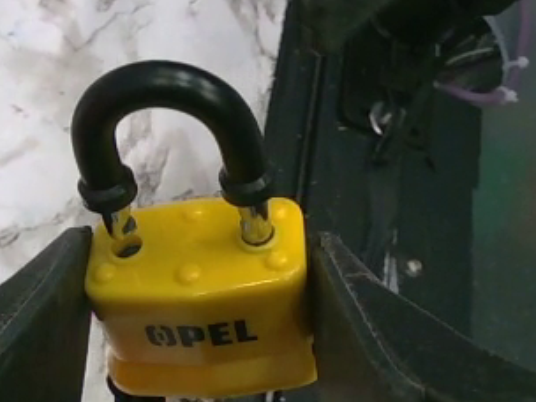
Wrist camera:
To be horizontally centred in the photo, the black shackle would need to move right.
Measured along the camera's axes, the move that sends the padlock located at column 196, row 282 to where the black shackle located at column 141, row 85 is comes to 0.8 centimeters to the left, 3.4 centimeters up and 1.9 centimeters back.
